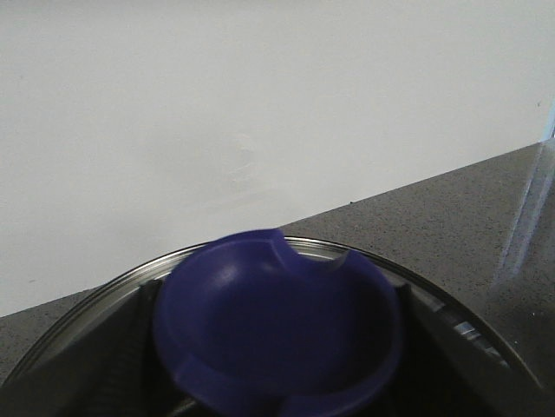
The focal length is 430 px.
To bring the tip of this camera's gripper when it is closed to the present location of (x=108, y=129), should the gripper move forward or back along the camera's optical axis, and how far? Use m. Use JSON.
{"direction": "forward", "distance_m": 0.213}

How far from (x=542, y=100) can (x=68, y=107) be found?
614mm

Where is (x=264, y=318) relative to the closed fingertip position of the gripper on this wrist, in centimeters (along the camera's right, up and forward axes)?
(-0.3, 0.0, -0.5)

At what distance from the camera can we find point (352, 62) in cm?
41.7

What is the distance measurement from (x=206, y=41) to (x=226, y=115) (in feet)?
0.211

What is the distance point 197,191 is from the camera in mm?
397

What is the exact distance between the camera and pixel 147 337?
11.0 centimetres

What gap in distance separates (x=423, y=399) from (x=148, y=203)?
0.318 m

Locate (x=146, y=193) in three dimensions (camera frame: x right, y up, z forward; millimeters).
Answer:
(-114, -2, 371)

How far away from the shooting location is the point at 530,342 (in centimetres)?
34.4

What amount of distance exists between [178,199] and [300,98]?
0.148 metres

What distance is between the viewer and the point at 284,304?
0.115m

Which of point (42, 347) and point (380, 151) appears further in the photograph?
point (380, 151)

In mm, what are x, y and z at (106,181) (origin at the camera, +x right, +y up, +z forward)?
(-139, 8, 347)

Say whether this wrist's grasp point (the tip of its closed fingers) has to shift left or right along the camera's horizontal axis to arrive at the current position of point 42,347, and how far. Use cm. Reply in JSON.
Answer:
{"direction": "left", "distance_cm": 8.4}

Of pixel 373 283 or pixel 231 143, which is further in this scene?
pixel 231 143

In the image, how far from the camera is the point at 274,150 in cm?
42.0

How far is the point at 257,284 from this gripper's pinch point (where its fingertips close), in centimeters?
0.9

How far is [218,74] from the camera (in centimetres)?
35.4

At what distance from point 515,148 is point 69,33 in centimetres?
61.0

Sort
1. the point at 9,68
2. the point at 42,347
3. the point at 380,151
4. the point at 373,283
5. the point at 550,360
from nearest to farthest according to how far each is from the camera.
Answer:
the point at 373,283
the point at 42,347
the point at 9,68
the point at 550,360
the point at 380,151

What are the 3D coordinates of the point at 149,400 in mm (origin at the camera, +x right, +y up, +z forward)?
(-35, -57, 117)

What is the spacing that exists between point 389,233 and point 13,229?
35.2 centimetres

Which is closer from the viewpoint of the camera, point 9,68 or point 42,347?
point 42,347

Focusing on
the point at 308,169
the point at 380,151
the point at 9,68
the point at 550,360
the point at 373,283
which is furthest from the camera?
the point at 380,151

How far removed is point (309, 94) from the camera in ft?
1.340

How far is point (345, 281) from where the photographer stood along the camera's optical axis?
0.116 m
